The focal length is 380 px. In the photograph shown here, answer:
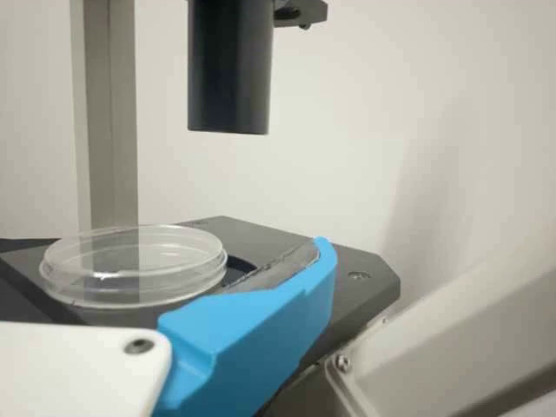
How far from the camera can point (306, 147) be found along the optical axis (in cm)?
41.8

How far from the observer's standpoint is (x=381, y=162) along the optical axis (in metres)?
0.38

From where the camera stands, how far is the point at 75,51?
0.855ft

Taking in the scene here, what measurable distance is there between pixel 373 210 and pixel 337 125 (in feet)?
0.31

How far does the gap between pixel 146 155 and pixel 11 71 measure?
1.651ft

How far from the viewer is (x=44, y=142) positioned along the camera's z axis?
2.864 feet

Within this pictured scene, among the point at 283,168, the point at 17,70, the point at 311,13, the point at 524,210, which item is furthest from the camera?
the point at 17,70

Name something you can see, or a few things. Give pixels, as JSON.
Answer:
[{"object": "stage", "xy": [353, 273]}, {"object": "dish", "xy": [129, 261]}]

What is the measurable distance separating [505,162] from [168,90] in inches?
15.88

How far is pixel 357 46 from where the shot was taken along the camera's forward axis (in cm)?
36.4

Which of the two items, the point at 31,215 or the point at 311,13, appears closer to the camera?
the point at 311,13

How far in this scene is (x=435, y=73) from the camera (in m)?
0.33

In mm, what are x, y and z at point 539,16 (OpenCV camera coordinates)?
(194, -143, 285)

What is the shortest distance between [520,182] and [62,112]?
879mm

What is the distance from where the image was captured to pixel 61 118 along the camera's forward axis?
0.85 m

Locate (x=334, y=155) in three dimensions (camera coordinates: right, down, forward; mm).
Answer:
(59, -55, 402)

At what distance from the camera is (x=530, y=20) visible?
288 millimetres

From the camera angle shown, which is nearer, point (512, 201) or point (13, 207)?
point (512, 201)
